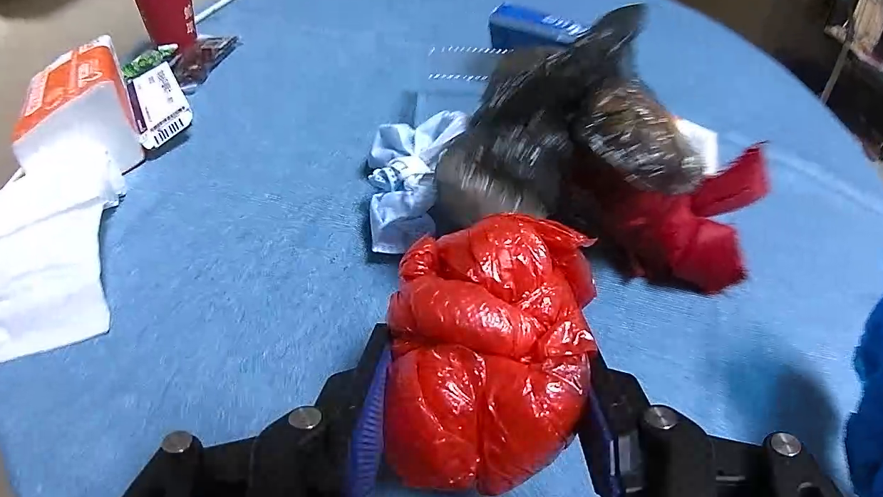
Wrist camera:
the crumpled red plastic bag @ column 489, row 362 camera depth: 9 centimetres
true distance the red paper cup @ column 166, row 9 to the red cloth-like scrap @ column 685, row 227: 47 centimetres
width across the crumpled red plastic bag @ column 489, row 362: 5 centimetres
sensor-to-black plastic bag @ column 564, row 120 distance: 17 centimetres
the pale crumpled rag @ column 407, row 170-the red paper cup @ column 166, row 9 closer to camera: The pale crumpled rag
